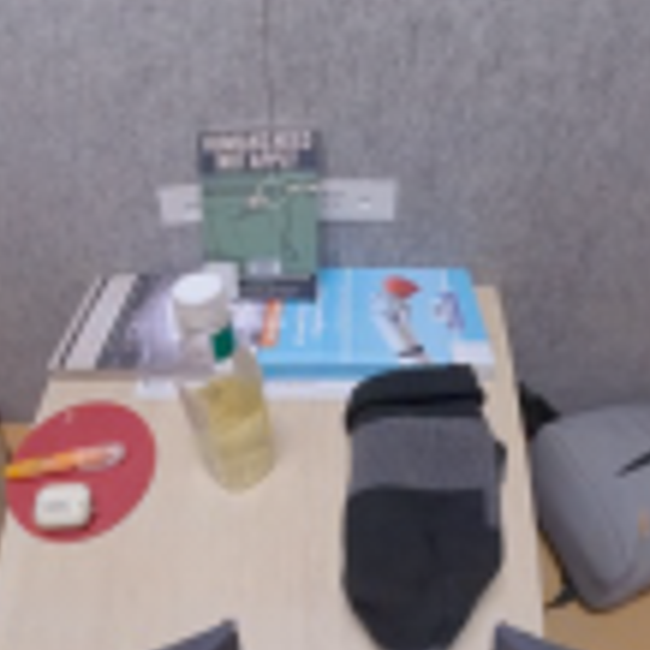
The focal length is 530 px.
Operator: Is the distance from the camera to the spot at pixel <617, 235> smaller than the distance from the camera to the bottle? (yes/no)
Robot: No
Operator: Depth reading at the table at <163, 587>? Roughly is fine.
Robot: About 38 centimeters
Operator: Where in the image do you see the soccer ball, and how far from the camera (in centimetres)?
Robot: Not visible
